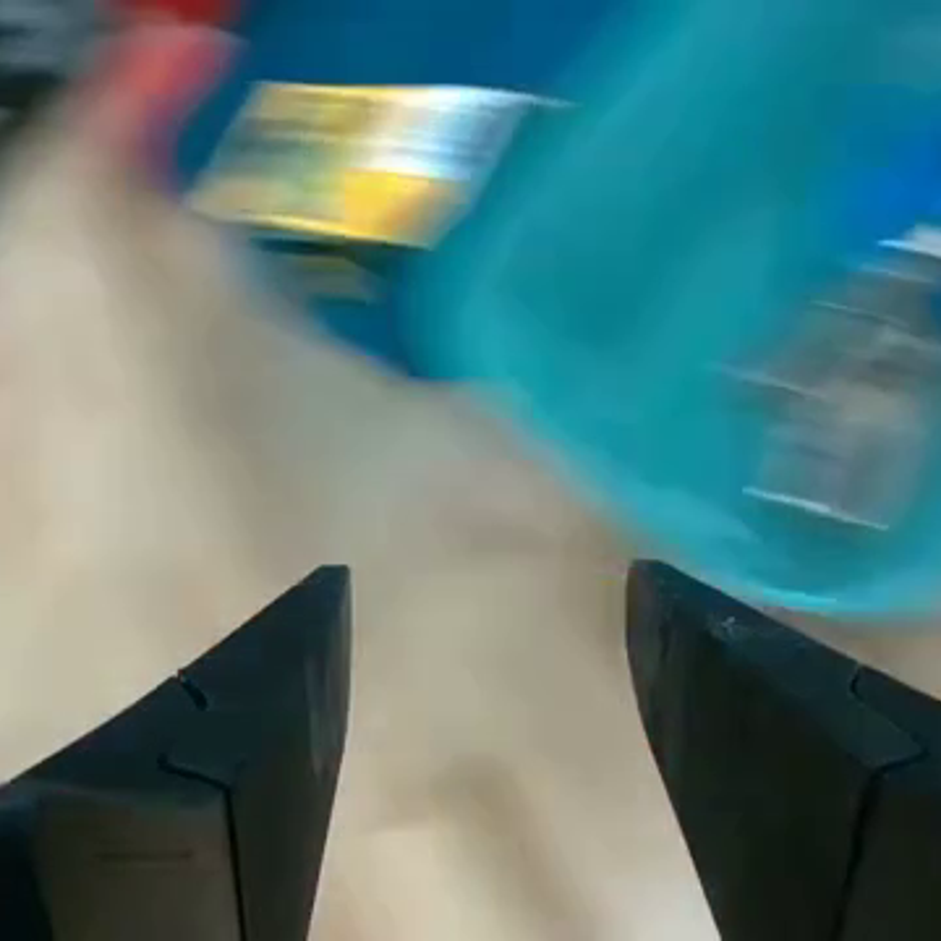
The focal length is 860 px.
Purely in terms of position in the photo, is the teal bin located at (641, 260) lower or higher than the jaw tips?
higher
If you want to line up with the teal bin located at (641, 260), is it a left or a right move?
right
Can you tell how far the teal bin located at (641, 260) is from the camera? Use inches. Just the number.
10.5
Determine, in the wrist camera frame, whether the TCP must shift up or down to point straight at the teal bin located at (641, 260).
up
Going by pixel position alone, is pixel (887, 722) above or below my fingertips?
below
